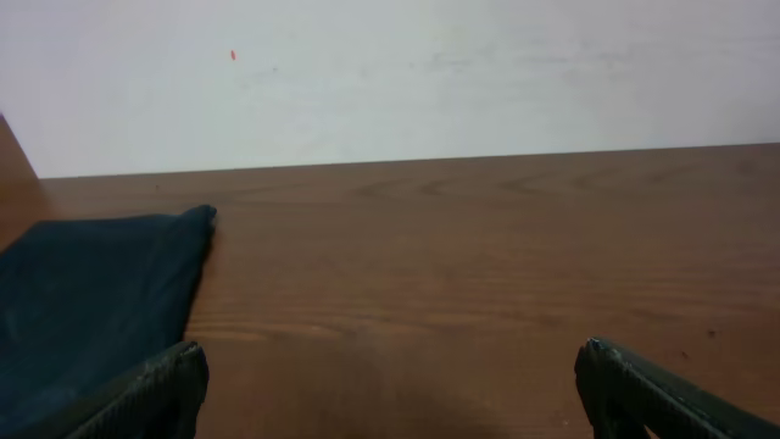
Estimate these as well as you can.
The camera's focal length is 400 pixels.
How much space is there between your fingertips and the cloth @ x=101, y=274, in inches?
15.5 inches
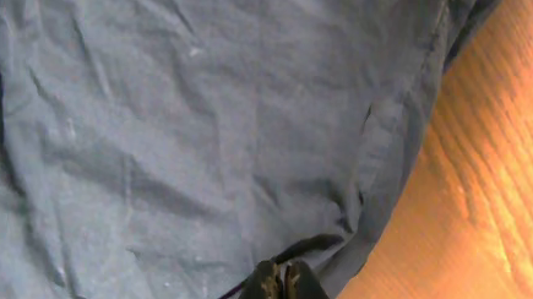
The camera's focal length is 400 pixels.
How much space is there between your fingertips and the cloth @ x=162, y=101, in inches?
7.3 inches
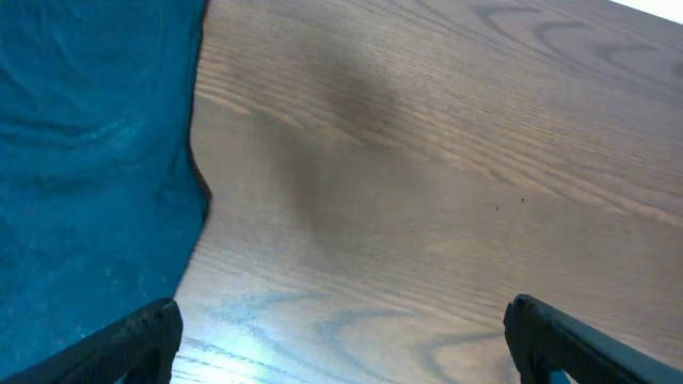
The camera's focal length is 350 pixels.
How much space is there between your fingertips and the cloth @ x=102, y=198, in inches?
13.9 inches
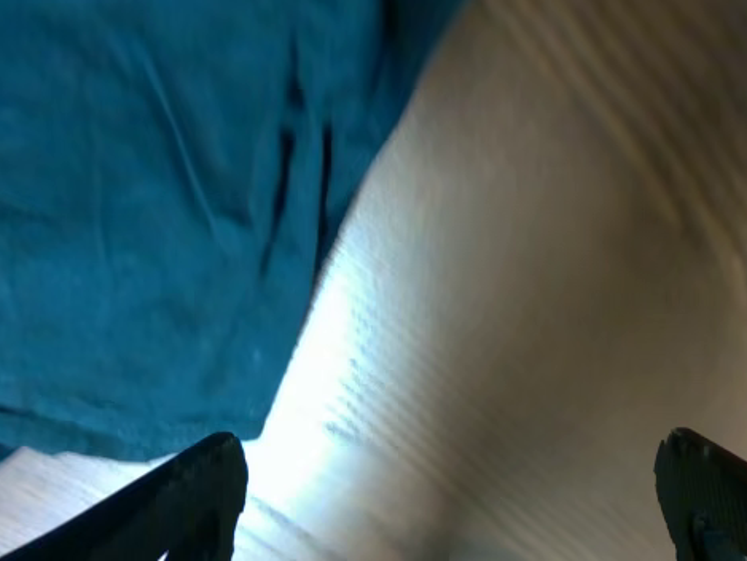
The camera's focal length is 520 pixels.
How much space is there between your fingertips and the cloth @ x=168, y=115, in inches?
6.7 inches
